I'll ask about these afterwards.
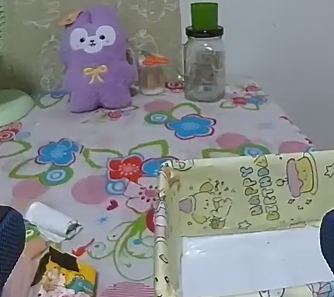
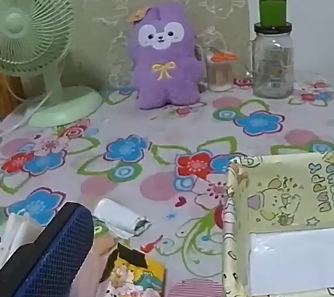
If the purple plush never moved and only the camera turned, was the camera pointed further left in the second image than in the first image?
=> yes
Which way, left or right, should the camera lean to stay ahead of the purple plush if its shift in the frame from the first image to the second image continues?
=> right
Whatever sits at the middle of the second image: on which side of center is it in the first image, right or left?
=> left
